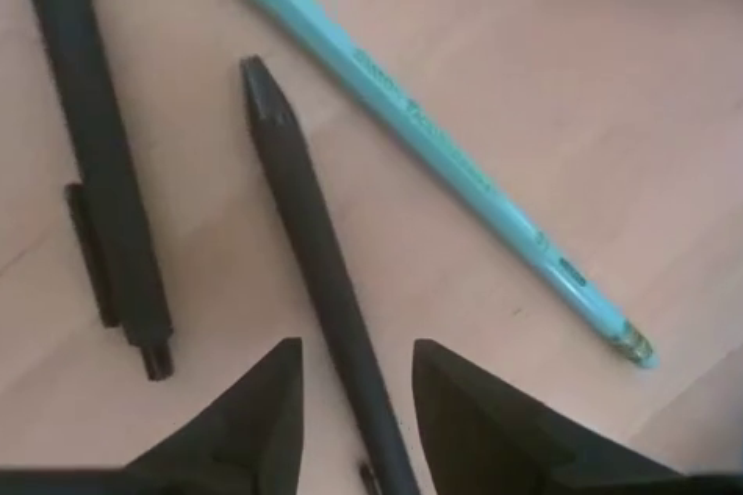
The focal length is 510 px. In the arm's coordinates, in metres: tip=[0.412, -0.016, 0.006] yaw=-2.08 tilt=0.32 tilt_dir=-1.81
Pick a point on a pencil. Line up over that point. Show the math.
Pencil: at (457, 155)
Spot straight below the gripper: (334, 346)
Error right in the picture ≈ 0.028 m
Error up in the picture ≈ 0.043 m
Picture right, in the arm's axes = (cos(yaw), sin(yaw)) = (cos(-2.08), sin(-2.08)) = (-0.487, -0.873)
Picture up, in the arm's axes = (-sin(yaw), cos(yaw)) = (0.873, -0.487)
Move = error right * picture right + error up * picture up = 0.028 * (-0.487, -0.873) + 0.043 * (0.873, -0.487) = (0.024, -0.045) m
Goal = tip + move = (0.412, -0.016) + (0.024, -0.045) = (0.436, -0.061) m
Distance to move = sqrt(0.024^2 + (-0.045)^2) = 0.051 m
Lined up before the move (within 0.02 m)? 0.051 >= 0.02, so no
